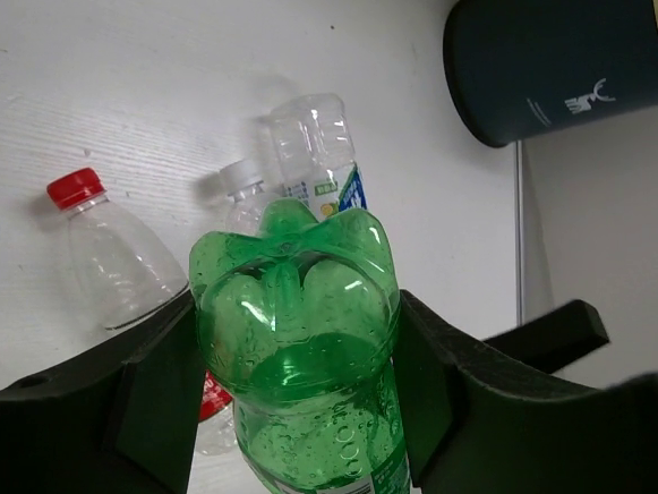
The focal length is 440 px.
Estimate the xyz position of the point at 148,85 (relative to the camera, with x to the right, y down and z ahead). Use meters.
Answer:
(-0.146, -0.131, 0.354)

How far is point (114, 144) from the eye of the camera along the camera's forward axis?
13.20 inches

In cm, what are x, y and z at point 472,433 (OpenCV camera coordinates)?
(2.2, 2.9, 6.9)

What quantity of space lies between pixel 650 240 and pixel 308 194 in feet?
1.894

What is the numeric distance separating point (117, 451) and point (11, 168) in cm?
29.1

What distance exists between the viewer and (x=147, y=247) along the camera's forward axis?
34.7 centimetres

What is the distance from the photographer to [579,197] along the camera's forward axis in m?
0.749

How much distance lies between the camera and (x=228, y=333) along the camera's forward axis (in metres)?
0.113

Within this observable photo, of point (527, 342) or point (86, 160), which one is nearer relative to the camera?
point (527, 342)

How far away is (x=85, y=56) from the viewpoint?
32.4cm

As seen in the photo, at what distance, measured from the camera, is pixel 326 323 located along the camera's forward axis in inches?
4.49

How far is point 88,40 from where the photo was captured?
0.327m

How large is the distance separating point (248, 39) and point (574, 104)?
41.0cm

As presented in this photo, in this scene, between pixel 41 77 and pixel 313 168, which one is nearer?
pixel 41 77

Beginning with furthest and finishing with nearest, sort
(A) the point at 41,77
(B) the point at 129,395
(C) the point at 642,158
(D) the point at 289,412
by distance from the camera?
(C) the point at 642,158
(A) the point at 41,77
(D) the point at 289,412
(B) the point at 129,395

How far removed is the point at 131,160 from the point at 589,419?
359 mm

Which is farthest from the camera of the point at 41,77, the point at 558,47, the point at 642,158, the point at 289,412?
the point at 642,158

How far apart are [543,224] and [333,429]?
2.514 ft

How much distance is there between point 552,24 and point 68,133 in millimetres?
530

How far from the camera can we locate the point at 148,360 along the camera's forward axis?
0.091m

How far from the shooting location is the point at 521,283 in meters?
0.745

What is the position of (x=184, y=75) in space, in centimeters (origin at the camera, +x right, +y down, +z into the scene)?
(-12.4, -14.6, 37.4)
